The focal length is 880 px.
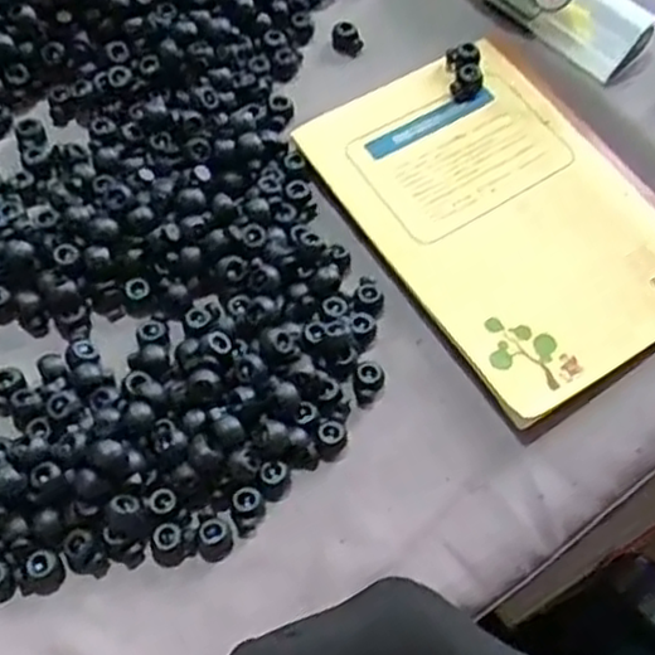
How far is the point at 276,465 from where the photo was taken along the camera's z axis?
0.396 meters

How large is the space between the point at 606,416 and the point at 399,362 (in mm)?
103

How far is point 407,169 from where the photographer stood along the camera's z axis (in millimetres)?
484

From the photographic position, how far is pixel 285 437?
39.4cm

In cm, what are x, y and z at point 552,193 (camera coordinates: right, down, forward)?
(12.0, -7.1, 46.8)

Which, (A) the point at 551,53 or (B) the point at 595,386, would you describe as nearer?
(B) the point at 595,386

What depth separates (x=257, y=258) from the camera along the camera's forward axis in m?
0.441

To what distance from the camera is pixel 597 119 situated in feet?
1.630

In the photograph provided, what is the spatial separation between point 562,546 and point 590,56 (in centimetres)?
28.0

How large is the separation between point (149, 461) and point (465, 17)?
327 millimetres

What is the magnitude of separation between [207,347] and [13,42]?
0.218 m

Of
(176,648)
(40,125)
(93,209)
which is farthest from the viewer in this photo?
(40,125)

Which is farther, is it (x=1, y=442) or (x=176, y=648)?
(x=1, y=442)

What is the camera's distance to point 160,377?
42.3cm

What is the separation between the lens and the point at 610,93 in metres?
0.497

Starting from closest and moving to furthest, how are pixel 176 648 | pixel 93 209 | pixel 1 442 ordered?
1. pixel 176 648
2. pixel 1 442
3. pixel 93 209

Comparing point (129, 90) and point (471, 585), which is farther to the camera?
point (129, 90)

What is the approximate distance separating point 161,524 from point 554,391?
19.2 centimetres

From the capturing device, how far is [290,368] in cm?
41.4

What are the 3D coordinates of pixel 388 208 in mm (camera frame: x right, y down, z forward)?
(33, -62, 469)

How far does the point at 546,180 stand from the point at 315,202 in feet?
0.407

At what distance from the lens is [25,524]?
38.1cm

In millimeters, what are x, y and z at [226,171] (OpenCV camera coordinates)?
(-53, -81, 475)
